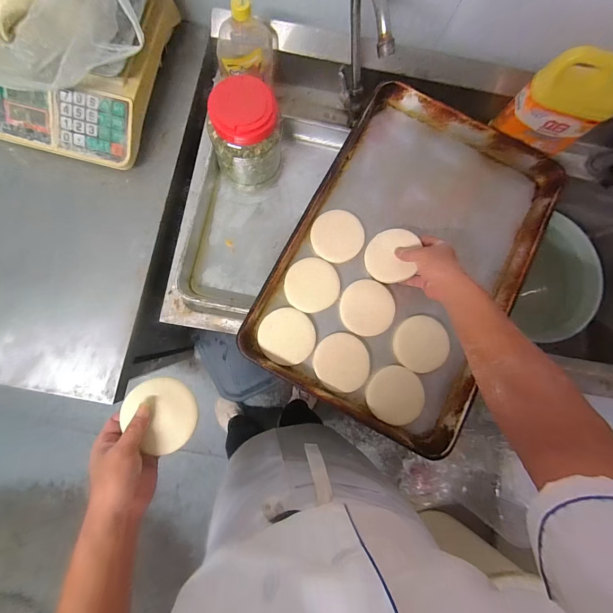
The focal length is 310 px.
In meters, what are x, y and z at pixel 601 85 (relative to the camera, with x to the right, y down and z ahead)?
(0.490, -0.371, 0.527)

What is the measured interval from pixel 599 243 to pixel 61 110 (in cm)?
139.0

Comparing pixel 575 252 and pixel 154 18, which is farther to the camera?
pixel 575 252

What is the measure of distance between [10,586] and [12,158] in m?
1.793

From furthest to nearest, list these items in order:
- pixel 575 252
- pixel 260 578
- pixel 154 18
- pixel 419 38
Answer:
pixel 575 252
pixel 419 38
pixel 154 18
pixel 260 578

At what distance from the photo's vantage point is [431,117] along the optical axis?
0.639 metres

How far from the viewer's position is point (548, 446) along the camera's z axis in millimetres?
353

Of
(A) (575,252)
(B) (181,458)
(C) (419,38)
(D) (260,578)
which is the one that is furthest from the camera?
(B) (181,458)

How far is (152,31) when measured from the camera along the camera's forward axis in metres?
0.537

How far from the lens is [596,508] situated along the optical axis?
0.848 ft

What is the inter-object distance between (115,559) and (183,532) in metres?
1.212

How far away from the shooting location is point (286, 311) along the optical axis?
1.873 feet

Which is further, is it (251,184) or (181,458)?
(181,458)

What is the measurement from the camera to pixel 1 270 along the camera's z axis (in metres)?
0.549

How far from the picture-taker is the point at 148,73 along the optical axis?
0.549m

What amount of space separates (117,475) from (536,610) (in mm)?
399

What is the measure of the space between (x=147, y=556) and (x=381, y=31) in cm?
178.8

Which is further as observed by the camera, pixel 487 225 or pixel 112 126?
pixel 487 225

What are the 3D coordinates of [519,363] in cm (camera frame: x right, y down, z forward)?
(25.5, 6.7, 39.3)

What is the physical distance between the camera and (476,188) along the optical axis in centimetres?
63.4

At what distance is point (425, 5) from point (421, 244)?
0.438 metres

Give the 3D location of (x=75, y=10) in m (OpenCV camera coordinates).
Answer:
(-0.344, -0.441, 0.417)

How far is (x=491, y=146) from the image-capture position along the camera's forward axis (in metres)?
0.641
